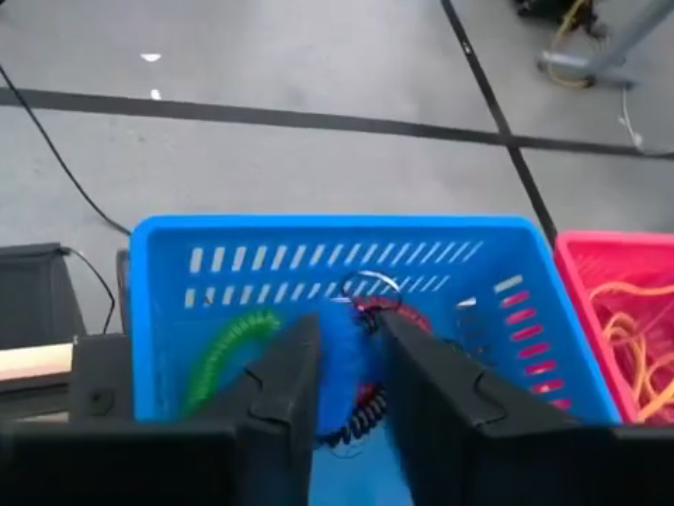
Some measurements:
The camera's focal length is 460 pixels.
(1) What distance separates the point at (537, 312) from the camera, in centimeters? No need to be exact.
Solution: Around 18 centimeters
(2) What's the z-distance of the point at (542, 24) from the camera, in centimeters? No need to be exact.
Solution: Around 264 centimeters
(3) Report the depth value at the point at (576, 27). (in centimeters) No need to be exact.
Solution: Around 273 centimeters
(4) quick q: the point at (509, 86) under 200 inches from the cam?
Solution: Yes
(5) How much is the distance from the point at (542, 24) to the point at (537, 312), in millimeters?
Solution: Around 2994 millimeters
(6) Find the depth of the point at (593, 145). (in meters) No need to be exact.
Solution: Around 2.24 meters
